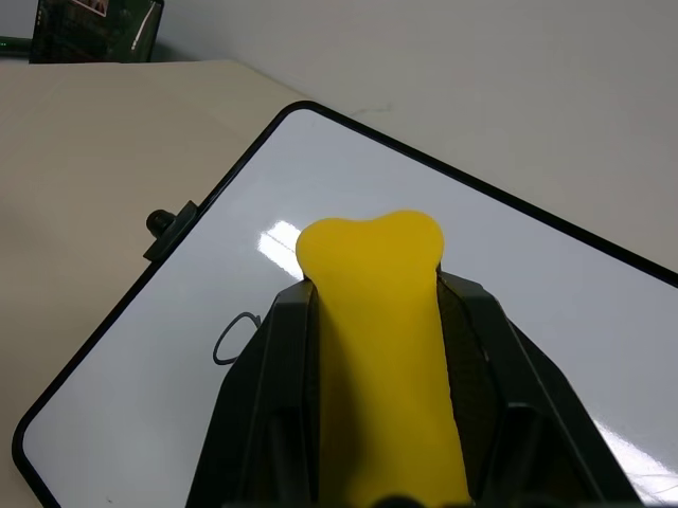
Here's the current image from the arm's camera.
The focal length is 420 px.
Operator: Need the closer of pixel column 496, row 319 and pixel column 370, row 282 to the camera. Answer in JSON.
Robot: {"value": "pixel column 496, row 319"}
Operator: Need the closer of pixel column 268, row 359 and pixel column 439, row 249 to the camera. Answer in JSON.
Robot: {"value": "pixel column 268, row 359"}
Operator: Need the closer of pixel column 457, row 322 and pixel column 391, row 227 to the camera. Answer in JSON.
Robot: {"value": "pixel column 457, row 322"}
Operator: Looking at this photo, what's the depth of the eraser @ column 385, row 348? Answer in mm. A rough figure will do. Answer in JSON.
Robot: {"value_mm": 92}
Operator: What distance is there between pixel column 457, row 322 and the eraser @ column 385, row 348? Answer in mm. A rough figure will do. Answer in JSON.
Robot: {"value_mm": 18}
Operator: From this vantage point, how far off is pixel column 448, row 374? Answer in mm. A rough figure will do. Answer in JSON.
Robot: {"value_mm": 88}
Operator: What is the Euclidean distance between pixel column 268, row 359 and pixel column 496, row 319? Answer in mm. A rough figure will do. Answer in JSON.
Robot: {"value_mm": 41}
